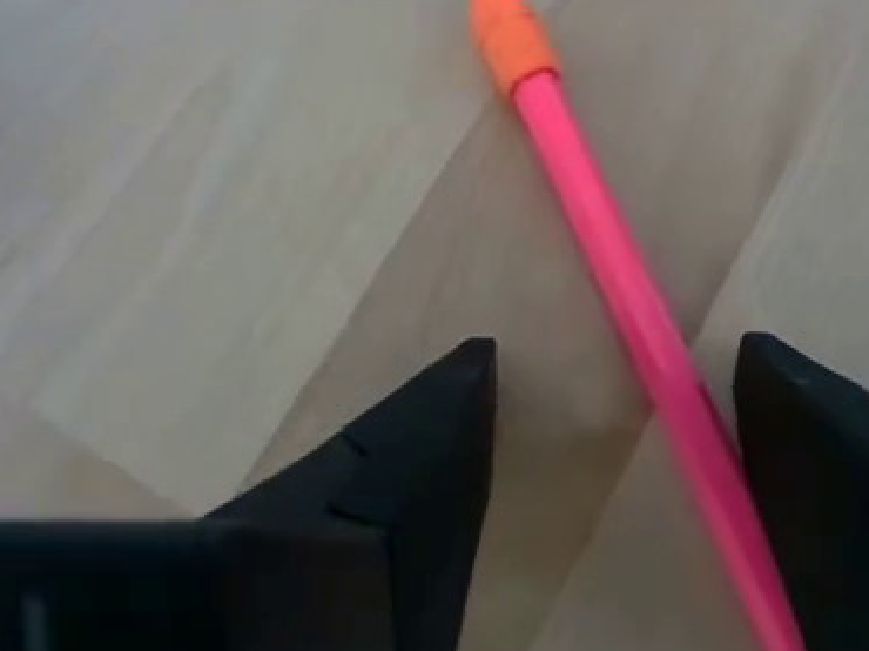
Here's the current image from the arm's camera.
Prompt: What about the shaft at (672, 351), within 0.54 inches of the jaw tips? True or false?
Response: false

